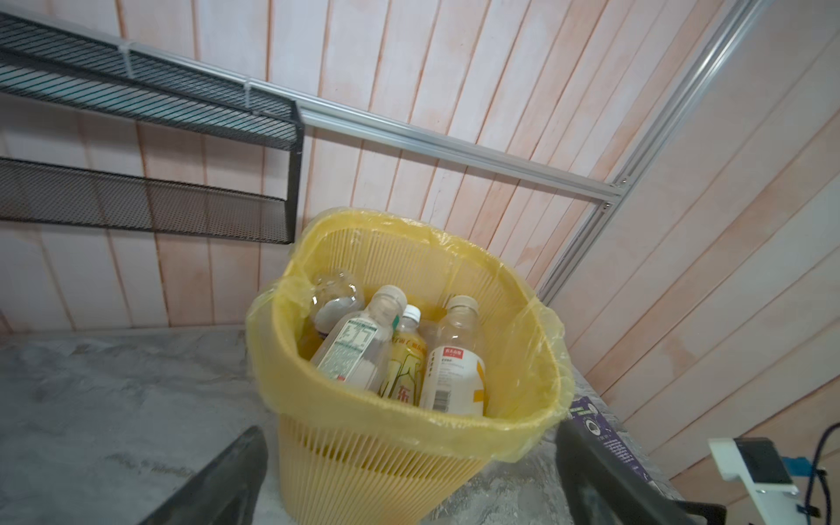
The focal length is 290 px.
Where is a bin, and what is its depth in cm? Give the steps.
Position in the image: (363, 464)
Opposite edges: (259, 393), (561, 323)
Size in pixels = √((561 - 259)² + (393 - 323)²) = 310 px
Real size ≈ 26.5 cm
Distance from the camera = focal length × real size / size in pixels = 290 × 26.5 / 310 = 24.8 cm
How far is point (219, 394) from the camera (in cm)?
44.3
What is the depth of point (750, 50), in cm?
53.9
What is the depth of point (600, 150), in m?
0.650
